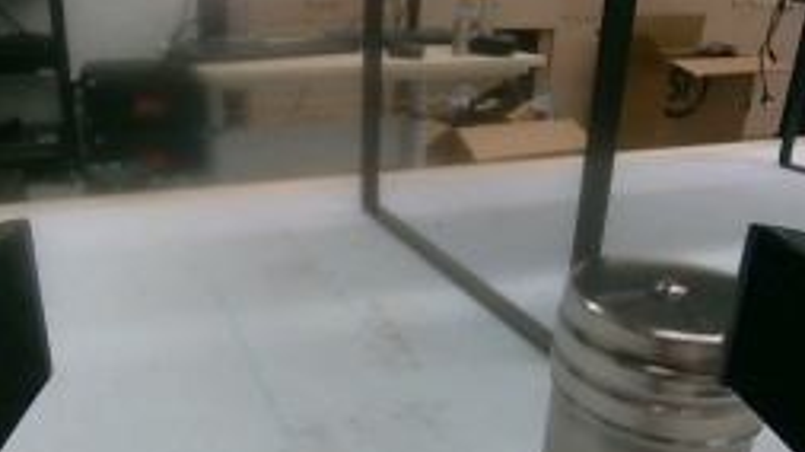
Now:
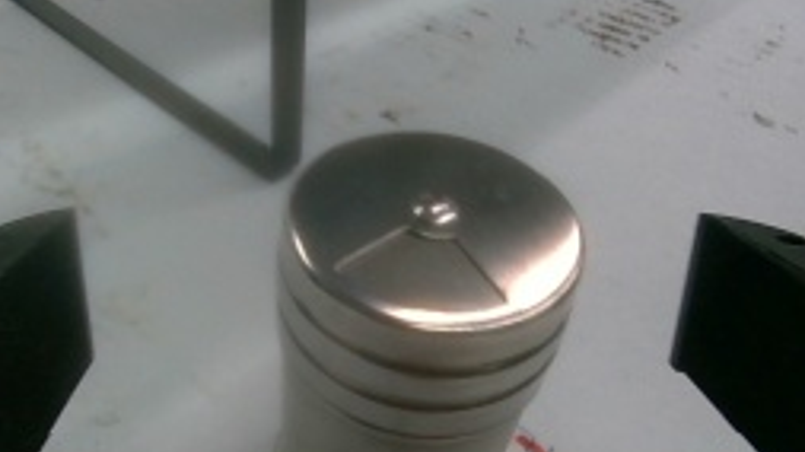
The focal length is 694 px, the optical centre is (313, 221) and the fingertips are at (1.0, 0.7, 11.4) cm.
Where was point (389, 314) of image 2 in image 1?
[631, 324]
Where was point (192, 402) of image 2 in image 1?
out of view
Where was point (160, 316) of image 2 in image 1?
[452, 424]
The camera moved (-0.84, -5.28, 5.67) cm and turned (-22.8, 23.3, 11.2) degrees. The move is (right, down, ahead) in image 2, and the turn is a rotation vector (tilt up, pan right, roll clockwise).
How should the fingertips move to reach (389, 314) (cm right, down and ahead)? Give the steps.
Match in image 1: (631, 324)
Lens distortion: small
Corrected for the turn = (631, 324) rotated by (22.8, -23.3, -11.2) degrees = (318, 11)
Shift in y = 11 - 314 = -303 px
Pixels from centre = 11 - 221 = -210 px
Depth = (focal length * move down - pixels from centre * move ahead) / shift = (694 * (-5.28) - (-210) * 5.67) / (-303) = (-3664.32 - (-1190.7)) / (-303) = -2473.62 / (-303) = 8.2 cm
Right of the camera = (x - centre x) * depth / focal length = (389 - 313) * 8.2 / 694 = 0.9 cm
Down from the camera = (y - centre y) * depth / focal length = (314 - 221) * 8.2 / 694 = 1.1 cm
From the fingertips = (right, down, depth) - fingertips = (0.9, 1.1, 8.2) - (1.0, 0.7, 11.4) = (-0.1, 0.4, -3.2) cm
Between the fingers? maybe
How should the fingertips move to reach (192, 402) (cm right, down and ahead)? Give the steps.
Match in image 1: out of view, so can't triangulate
Depth by eye: about 16.2 cm
Right of the camera = (x - centre x) * depth / focal length = (192 - 313) * 16.2 / 694 = -2.8 cm
Down from the camera = (y - centre y) * depth / focal length = (402 - 221) * 16.2 / 694 = 4.2 cm
From the fingertips = (right, down, depth) - fingertips = (-2.8, 4.2, 16.2) - (1.0, 0.7, 11.4) = (-3.8, 3.5, 4.8) cm
Between the fingers? no
